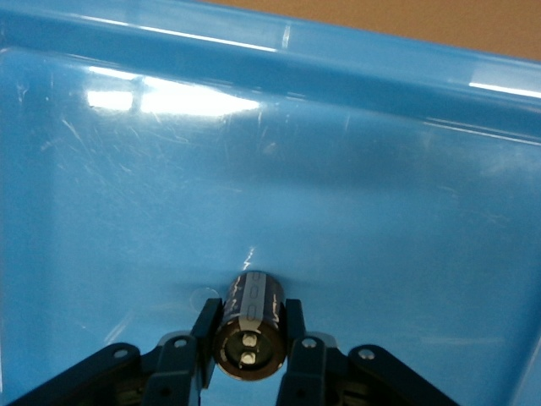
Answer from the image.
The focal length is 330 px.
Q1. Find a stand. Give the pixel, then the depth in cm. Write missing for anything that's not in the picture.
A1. missing

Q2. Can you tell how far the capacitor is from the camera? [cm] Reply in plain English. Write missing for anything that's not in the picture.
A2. The photo places the capacitor at a depth of 12.4 centimeters.

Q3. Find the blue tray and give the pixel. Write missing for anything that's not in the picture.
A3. (354, 68)

